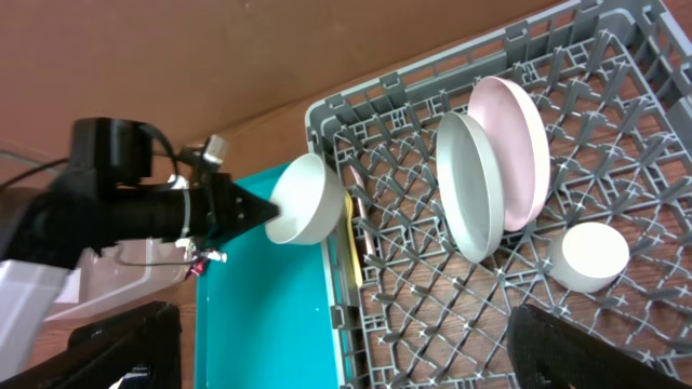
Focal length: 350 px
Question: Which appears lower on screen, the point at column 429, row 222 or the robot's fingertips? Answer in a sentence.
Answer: In the 2D image, the robot's fingertips appear lower than the point at column 429, row 222.

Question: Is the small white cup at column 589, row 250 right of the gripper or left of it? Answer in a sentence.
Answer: I'd say right.

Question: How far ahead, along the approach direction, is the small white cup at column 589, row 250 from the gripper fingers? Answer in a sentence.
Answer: I'd say 23.0 centimeters.

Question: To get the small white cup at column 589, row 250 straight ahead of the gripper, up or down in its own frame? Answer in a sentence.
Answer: The gripper should go down.

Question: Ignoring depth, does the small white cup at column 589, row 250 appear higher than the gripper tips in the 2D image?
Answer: Yes.

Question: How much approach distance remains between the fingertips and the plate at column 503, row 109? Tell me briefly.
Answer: The plate at column 503, row 109: 35.1 centimeters.

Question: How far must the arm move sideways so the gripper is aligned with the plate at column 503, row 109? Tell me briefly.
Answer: 18.9 centimeters to the right, approximately.

